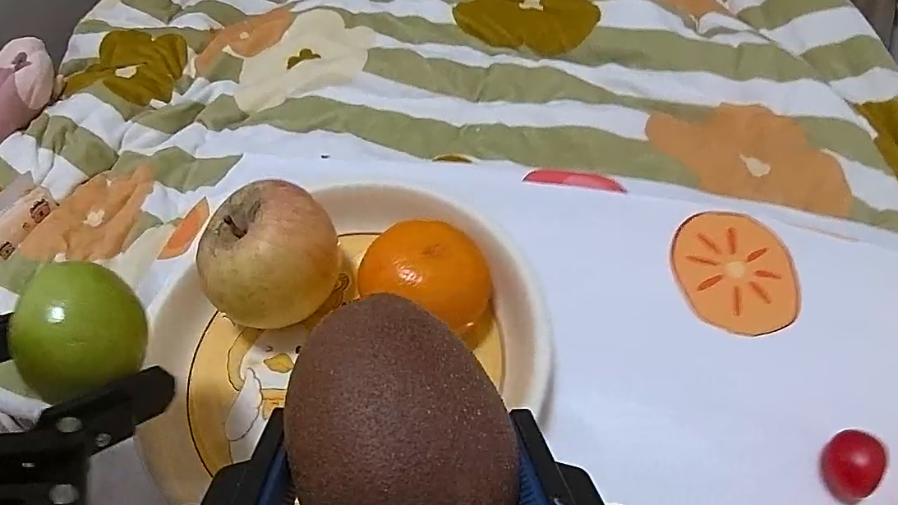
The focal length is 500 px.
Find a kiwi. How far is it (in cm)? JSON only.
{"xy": [401, 439], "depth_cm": 9.3}
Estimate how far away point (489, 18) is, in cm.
74.4
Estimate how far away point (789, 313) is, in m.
0.208
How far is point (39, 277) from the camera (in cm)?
15.0
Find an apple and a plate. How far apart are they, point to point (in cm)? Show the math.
Apple: pixel (269, 263), depth ≈ 21.2 cm
Plate: pixel (528, 308), depth ≈ 20.7 cm
Difference in the image plane ≈ 11.2 cm
Depth difference = 21.2 - 20.7 = 0.5 cm
Straight-line distance = sqrt(difference in the image plane^2 + depth difference^2) = sqrt(11.2^2 + 0.5^2) = 11.2 cm
